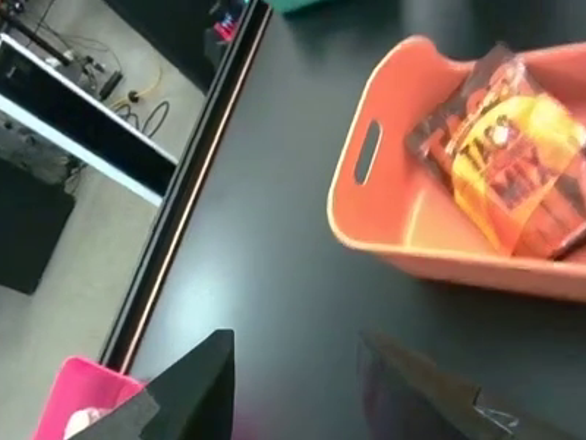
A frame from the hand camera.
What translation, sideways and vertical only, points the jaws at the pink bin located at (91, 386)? 15.9 centimetres left / 19.6 centimetres down
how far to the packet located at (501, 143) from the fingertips 23.4 centimetres
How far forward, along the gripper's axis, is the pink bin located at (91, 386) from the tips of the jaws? 27.2 centimetres
